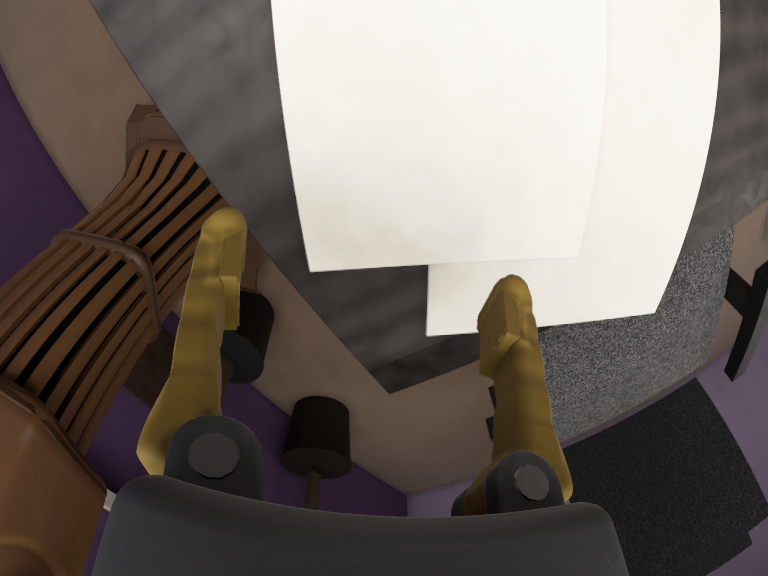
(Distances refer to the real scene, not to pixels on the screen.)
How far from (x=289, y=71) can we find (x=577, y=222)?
19.0cm

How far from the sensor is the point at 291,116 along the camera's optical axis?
15.4cm

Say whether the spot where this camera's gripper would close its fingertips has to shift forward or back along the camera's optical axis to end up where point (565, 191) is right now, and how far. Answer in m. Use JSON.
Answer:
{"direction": "forward", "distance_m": 0.044}

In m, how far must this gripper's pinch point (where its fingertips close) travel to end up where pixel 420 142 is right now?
0.078

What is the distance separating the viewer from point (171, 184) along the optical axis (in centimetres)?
62.5

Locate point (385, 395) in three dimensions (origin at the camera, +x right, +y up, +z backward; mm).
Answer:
(7, -498, -1520)

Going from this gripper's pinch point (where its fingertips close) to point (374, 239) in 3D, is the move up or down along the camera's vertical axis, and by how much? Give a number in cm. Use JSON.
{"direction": "up", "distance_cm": 2.1}

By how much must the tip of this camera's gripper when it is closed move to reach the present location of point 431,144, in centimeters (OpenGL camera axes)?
(3.0, 6.7, -3.0)

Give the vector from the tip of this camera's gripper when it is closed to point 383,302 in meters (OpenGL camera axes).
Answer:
(0.004, -0.017, -0.094)

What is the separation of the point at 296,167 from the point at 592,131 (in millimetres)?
171

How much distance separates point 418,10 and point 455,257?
14.3 centimetres

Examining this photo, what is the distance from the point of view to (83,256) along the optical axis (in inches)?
16.17

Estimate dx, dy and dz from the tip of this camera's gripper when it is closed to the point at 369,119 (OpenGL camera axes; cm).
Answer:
(-0.3, 7.8, -2.2)

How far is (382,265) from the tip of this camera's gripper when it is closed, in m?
0.072

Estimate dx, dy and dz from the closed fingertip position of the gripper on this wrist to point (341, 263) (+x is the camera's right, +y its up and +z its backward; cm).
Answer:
(-2.1, 0.8, -7.0)

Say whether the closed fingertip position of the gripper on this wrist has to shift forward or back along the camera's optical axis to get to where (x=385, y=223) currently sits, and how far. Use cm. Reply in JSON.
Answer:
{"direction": "forward", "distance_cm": 5.6}

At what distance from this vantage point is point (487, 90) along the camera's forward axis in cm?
14.8

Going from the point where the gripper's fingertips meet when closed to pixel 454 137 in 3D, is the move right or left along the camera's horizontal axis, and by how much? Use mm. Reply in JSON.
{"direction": "right", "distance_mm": 42}

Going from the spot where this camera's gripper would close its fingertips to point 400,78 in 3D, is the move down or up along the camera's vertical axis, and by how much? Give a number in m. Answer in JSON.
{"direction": "up", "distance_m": 0.096}

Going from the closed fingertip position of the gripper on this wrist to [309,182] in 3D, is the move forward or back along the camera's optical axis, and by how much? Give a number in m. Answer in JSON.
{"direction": "forward", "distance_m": 0.040}
